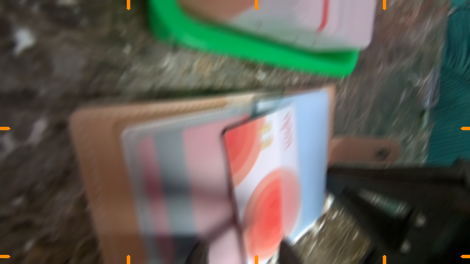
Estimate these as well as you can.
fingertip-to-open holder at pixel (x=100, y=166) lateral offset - 48 mm to the left
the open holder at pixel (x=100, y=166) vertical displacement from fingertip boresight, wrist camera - 50 mm up
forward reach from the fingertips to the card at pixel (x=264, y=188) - 26 mm
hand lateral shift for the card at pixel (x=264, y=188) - 14 mm to the right
